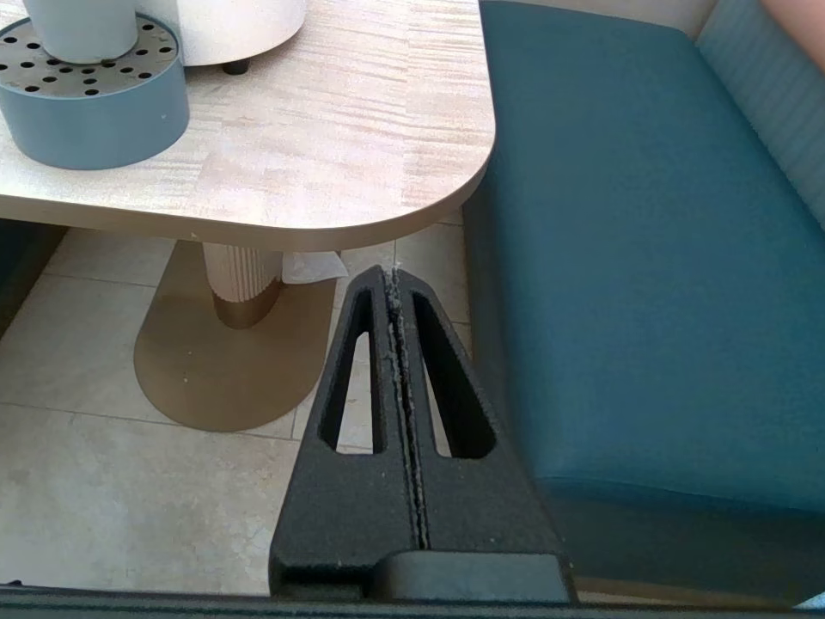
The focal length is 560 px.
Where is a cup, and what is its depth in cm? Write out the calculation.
Pixel: (81, 27)
Endpoints: (35, 32), (137, 32)
Apparent span = 137 - 35 = 102 px
True span ≈ 6.1 cm
Depth = focal length × true span / apparent span = 560 × 6.1 / 102 = 33.5 cm
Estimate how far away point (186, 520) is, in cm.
95.1
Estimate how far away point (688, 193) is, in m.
0.888
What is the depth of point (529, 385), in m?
0.674
